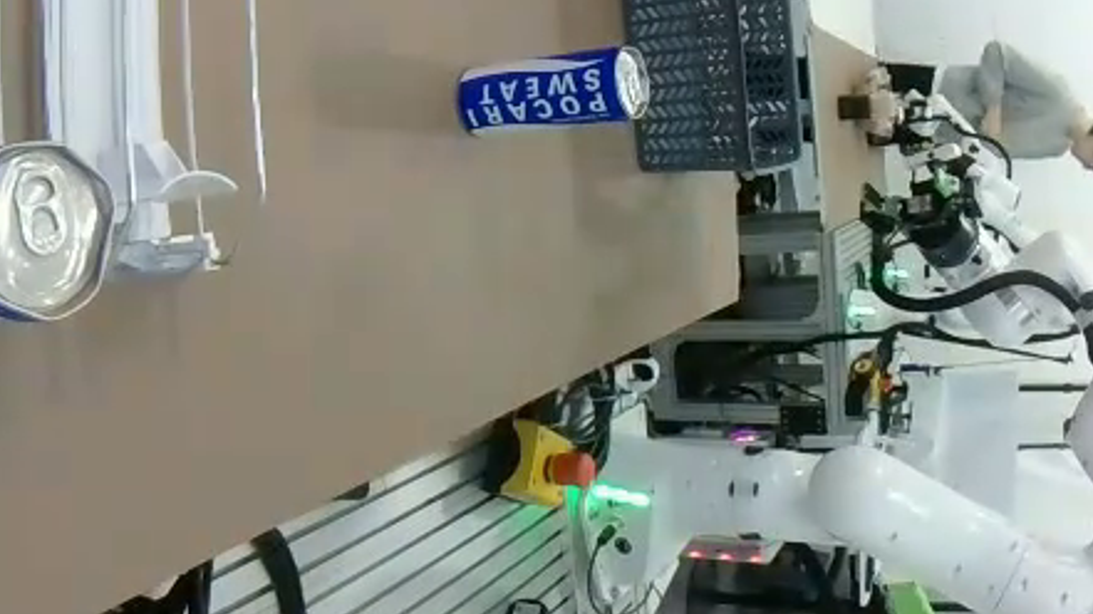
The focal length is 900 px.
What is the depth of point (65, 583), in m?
0.363
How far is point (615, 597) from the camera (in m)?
1.146
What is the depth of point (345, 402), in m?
0.544
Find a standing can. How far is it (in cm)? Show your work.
Position in the image: (551, 87)
Opposite edges: (456, 99), (649, 82)
Apparent size = √((649 - 456)² + (99 - 82)²) = 194 px
Physical size ≈ 14.1 cm
Distance = focal length × physical size / apparent size = 900 × 14.1 / 194 = 65.4 cm
